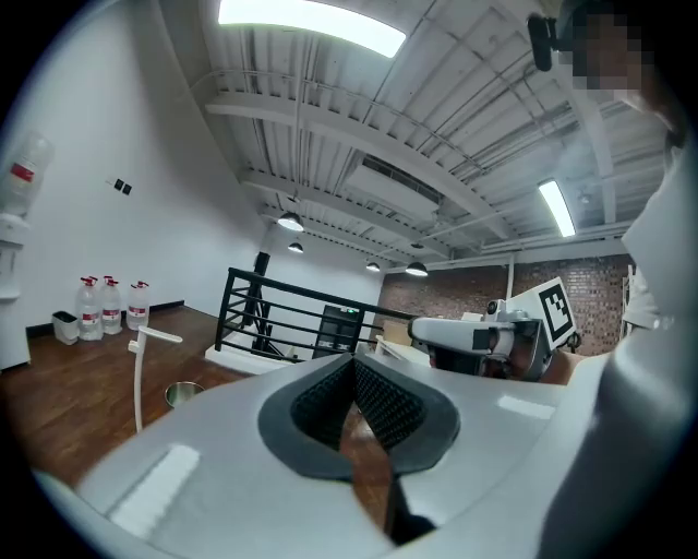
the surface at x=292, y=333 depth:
246 in.
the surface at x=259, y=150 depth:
90 in.
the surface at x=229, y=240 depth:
134 in.
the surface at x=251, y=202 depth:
149 in.
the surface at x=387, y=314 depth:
74 in.
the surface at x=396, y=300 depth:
248 in.
